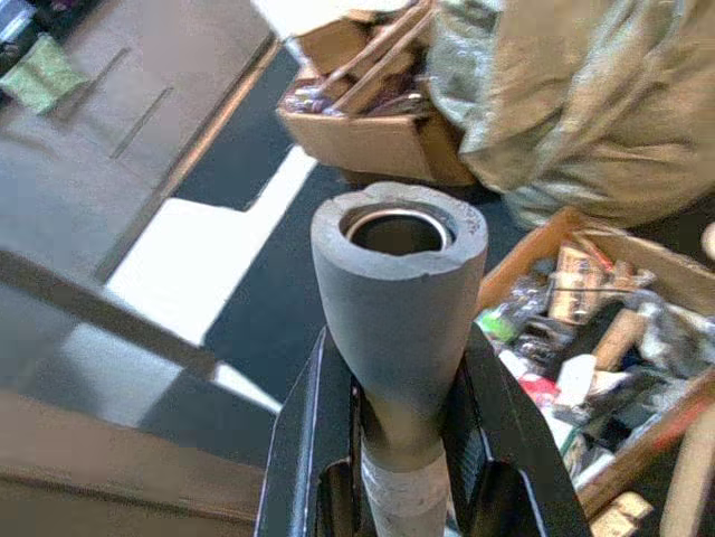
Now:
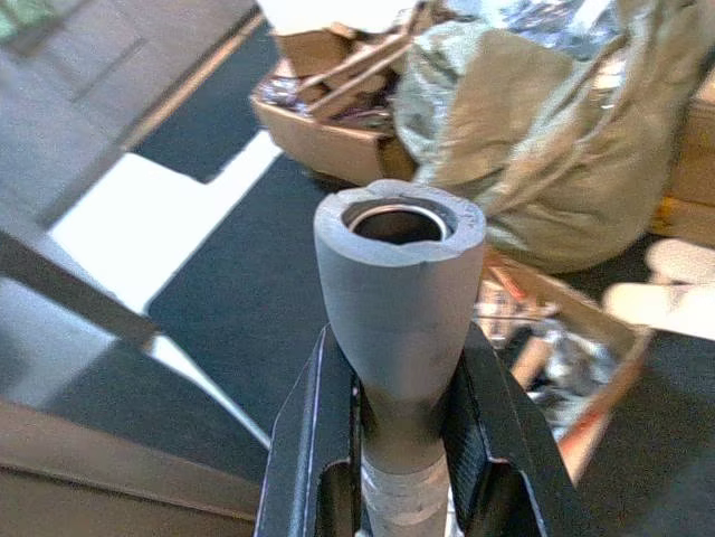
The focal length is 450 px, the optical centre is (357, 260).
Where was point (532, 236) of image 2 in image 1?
[607, 183]
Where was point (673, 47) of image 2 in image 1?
out of view
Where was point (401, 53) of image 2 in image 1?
[427, 21]
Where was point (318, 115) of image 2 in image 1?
[347, 110]
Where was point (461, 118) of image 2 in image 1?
[509, 59]
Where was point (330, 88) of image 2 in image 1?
[356, 79]
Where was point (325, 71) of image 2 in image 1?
[348, 61]
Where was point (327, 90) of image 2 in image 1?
[354, 81]
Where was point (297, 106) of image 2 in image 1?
[325, 111]
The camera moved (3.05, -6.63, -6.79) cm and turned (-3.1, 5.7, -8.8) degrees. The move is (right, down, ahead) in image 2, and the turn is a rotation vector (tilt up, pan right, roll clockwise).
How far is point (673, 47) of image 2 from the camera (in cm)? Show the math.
Same point in image 1: out of view, so can't triangulate
Estimated depth ≈ 75.2 cm
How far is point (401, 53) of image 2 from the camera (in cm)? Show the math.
Same point in image 1: (427, 21)
Lens distortion: small
Corrected for the turn = (427, 21) rotated by (3.1, -5.7, 8.8) degrees = (421, 3)
Disparity in y = 3 - 53 = -50 px
Pixels from centre = 3 - 260 = -257 px
Depth = (focal length · move down - pixels from centre · move ahead) / disparity = (450 · (-6.63) - (-257) · (-6.79)) / (-50) = (-2983.5 - 1745.03) / (-50) = -4728.53 / (-50) = 94.6 cm
